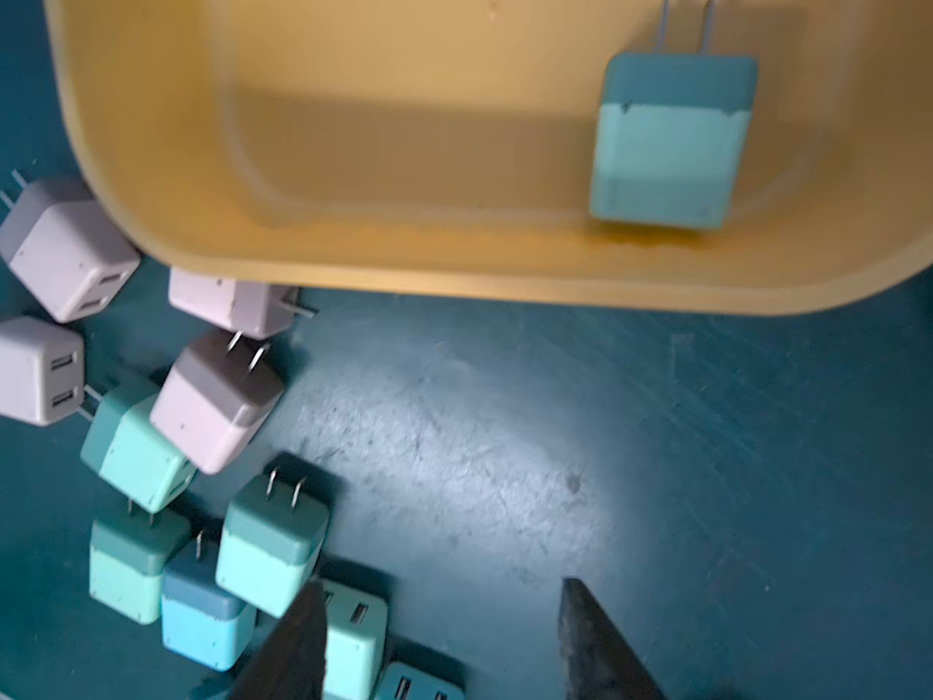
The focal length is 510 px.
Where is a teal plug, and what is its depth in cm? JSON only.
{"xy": [674, 116], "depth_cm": 14.6}
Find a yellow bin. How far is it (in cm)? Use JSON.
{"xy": [327, 71], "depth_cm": 19.3}
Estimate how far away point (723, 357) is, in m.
0.18
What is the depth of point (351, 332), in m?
0.22
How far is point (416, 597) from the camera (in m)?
0.24
